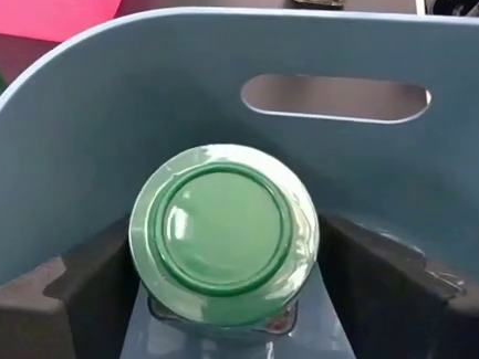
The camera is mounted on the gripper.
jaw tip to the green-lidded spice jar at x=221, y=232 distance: 0.026 metres
